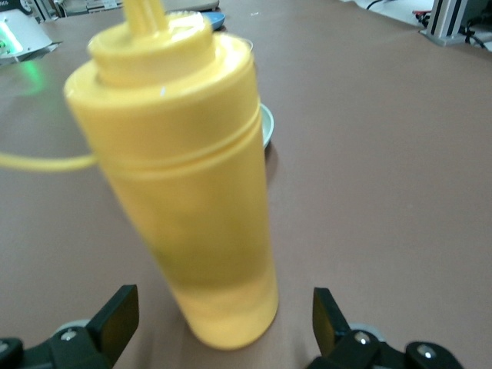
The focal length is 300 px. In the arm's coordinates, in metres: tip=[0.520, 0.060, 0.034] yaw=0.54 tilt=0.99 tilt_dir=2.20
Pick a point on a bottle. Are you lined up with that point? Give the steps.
Bottle: at (180, 177)
Where the gripper would land if it went straight down: (228, 293)
Gap right in the image ≈ 0.003 m
Gap up in the image ≈ -0.016 m (measured in the arm's xy plane; from this camera angle, the point appears above the landing spot)
Image right, in the arm's axes = (cos(yaw), sin(yaw)) = (cos(0.54), sin(0.54)) = (0.858, 0.514)
Image up, in the arm's axes = (-sin(yaw), cos(yaw)) = (-0.514, 0.858)
Move = gap right * image right + gap up * image up = 0.003 * (0.858, 0.514) + (-0.016) * (-0.514, 0.858) = (0.011, -0.012) m
Target = tip + move = (0.520, 0.060) + (0.011, -0.012) = (0.531, 0.048) m
Length of the move = sqrt(0.011^2 + (-0.012)^2) = 0.016 m
Lined up (within 0.02 m)? 0.016 < 0.02, so yes
